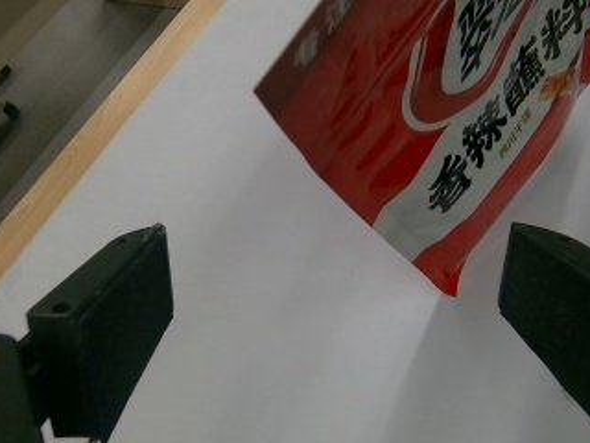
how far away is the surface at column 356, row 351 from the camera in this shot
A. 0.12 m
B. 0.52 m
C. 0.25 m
C

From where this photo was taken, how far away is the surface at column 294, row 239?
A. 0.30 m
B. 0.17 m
A

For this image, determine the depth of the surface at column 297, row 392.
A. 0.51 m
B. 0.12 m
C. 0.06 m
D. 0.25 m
D

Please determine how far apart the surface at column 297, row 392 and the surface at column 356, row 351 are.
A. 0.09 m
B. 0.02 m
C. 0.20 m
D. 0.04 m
D

